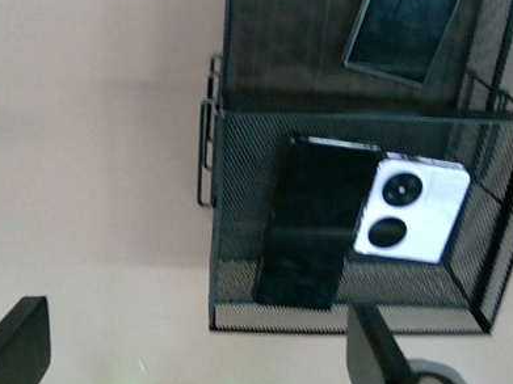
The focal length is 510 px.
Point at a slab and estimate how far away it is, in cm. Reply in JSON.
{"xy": [306, 222], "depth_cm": 40.0}
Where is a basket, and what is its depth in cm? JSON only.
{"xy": [223, 117], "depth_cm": 35.1}
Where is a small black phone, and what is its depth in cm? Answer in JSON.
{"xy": [403, 25], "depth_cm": 42.3}
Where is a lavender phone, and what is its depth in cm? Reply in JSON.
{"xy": [411, 209], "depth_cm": 39.9}
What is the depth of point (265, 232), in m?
0.412
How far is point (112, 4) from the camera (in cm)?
46.7
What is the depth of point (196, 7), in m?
0.472
